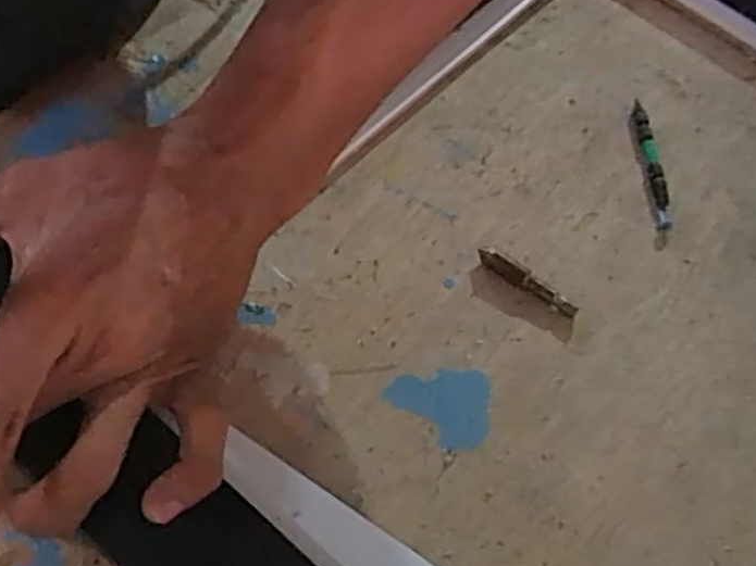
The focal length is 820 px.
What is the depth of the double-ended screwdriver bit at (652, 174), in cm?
38.1
